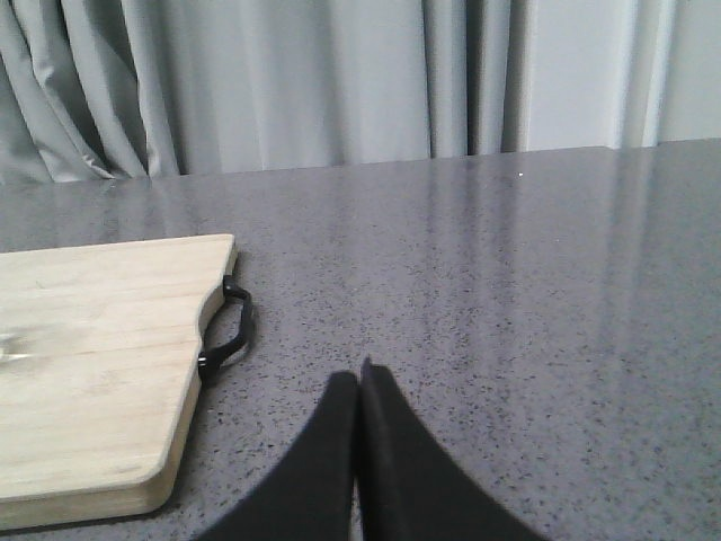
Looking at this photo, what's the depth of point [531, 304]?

13.9 in

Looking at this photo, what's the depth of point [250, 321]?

13.3 in

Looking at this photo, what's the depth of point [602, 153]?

28.5 in

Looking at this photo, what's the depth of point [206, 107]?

29.6 in

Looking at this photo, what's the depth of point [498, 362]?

11.6 in

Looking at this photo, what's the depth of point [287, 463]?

3.1 in

